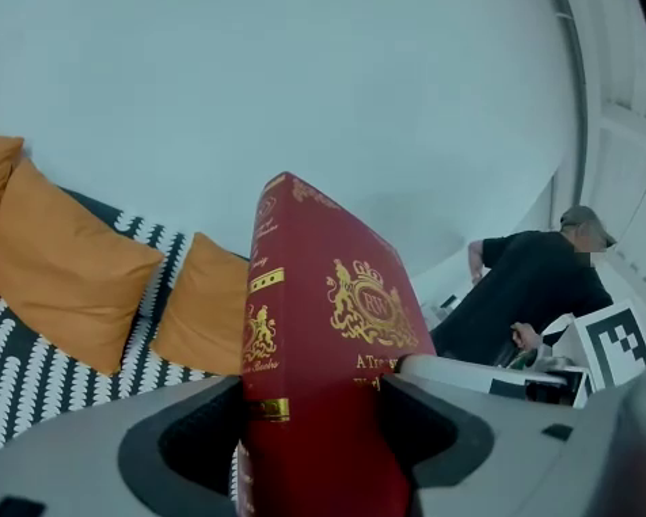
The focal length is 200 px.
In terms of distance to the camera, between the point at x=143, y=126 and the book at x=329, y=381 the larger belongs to the point at x=143, y=126.
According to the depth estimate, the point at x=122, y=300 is 32.7 cm from the camera.
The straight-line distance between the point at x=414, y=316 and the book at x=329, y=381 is 9.3 cm.
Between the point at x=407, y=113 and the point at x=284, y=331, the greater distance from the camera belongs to the point at x=407, y=113.
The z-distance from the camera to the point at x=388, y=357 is 10.5 cm.
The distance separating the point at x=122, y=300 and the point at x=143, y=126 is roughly 42.7 cm.
